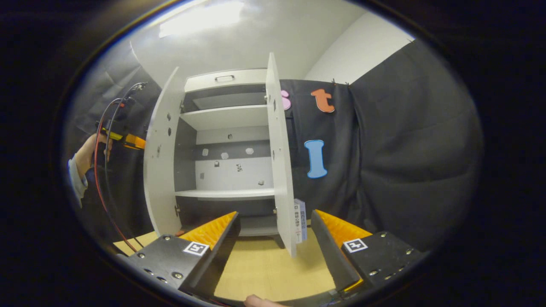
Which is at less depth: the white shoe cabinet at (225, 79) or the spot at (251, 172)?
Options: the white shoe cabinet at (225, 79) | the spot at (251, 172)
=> the white shoe cabinet at (225, 79)
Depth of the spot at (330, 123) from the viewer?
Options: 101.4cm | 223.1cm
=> 101.4cm
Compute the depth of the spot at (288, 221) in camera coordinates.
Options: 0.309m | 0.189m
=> 0.309m
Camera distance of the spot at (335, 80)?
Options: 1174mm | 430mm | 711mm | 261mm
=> 1174mm
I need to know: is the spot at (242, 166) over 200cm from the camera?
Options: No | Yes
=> No
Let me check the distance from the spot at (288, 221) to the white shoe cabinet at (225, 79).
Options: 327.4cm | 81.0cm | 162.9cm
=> 81.0cm
